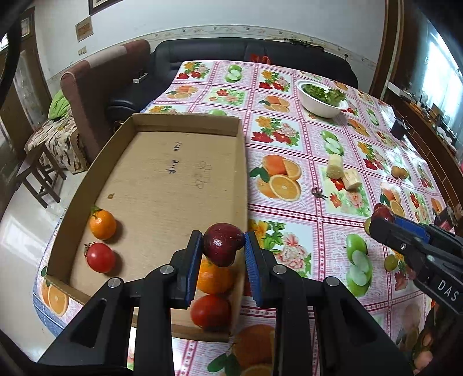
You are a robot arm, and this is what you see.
Which way should the red tomato located at column 100, row 256 be pushed to move it toward the nearest side edge of the photo, right or left?

left

If the image were rotated 90 degrees clockwise, would the red tomato located at column 100, row 256 be above or below the red fruit located at column 222, row 239?

above

